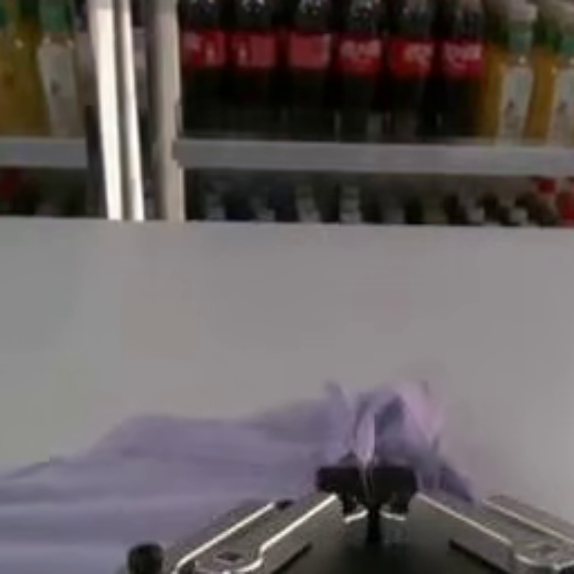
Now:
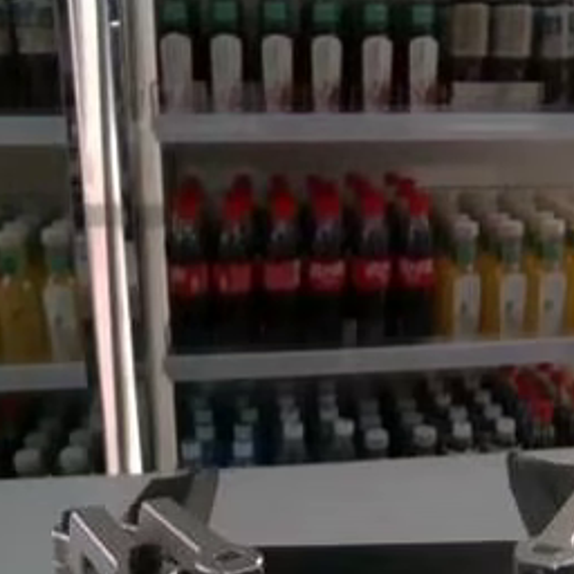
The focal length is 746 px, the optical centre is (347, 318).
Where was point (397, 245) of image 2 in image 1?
[442, 27]
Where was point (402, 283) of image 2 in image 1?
[444, 71]
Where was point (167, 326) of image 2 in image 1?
[177, 104]
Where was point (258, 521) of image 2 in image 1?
[272, 272]
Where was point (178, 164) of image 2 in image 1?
out of view
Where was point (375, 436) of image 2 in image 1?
hidden
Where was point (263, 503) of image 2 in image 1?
[278, 256]
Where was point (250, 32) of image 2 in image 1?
out of view
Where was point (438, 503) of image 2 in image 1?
[486, 269]
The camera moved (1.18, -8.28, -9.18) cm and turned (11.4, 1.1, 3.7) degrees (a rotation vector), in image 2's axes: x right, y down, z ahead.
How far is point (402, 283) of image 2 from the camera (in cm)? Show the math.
Same point in image 1: (444, 71)
Lens distortion: small
With the camera's turn undone = (444, 71) rotated by (-11.4, -1.1, -3.7) degrees = (415, 223)
Shift in y = 223 − 283 = -60 px
Pixels from centre = 223 − 318 = -95 px
Depth = (focal length × move down − pixels from centre × move ahead) ÷ shift = (746 × (-8.28) − (-95) × (-9.18)) ÷ (-60) = (-6176.88 − 872.1) ÷ (-60) = -7048.98 ÷ (-60) = 117.5 cm
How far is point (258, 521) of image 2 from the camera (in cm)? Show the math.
Same point in image 1: (272, 272)
Lens distortion: small
With the camera's turn undone = (272, 272) rotated by (-11.4, -1.1, -3.7) degrees = (259, 427)
Shift in y = 427 − 521 = -94 px
Pixels from centre = 427 − 318 = 109 px
Depth = (focal length × move down − pixels from centre × move ahead) ÷ shift = (746 × (-8.28) − 109 × (-9.18)) ÷ (-94) = (-6176.88 − (-1000.62)) ÷ (-94) = -5176.26 ÷ (-94) = 55.1 cm
